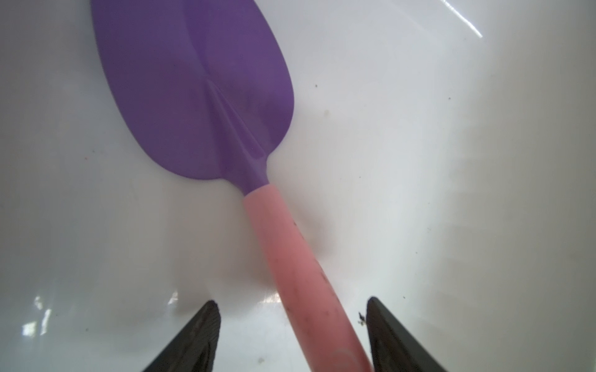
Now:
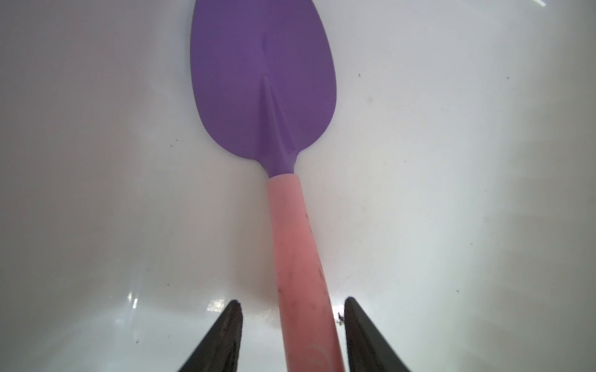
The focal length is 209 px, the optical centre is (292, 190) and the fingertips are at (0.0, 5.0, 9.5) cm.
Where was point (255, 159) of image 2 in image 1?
[222, 177]
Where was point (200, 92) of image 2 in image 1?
[130, 106]
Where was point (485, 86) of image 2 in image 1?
[431, 105]
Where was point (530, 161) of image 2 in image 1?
[465, 177]
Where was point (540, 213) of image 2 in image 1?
[473, 225]
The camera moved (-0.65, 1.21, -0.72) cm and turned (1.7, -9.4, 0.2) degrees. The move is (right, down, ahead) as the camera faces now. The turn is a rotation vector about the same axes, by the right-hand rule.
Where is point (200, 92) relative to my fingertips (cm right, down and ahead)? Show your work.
Match in image 1: (130, 106)
Lens distortion: small, but non-square pixels can throw off triangulation
Estimated depth ≈ 10.4 cm
Right of the camera ≈ -4.6 cm
Down from the camera ≈ -4.6 cm
From the fingertips = (right, down, depth) - fingertips = (-4.6, -4.6, 10.4) - (0.0, 5.0, 9.5) = (-4.6, -9.6, 0.9) cm
Would closing now pinch that exact spot? no
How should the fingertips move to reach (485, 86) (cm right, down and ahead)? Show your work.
Match in image 1: (431, 105)
Lens distortion: small
Without the rotation = (431, 105) rotated by (-1.7, 9.4, -0.2) degrees = (484, 100)
Parallax in y = 100 - 86 = 14 px
Pixels from centre = 100 - 190 = -90 px
Depth = (focal length * move down - pixels from centre * move ahead) / parallax = (209 * 1.21 - (-90) * (-0.72)) / 14 = (252.89 - 64.8) / 14 = 188.09 / 14 = 13.4 cm
Right of the camera ≈ 12.4 cm
Down from the camera ≈ -6.3 cm
From the fingertips = (right, down, depth) - fingertips = (12.4, -6.3, 13.4) - (0.0, 5.0, 9.5) = (12.4, -11.3, 3.9) cm
Would closing now pinch that exact spot? no
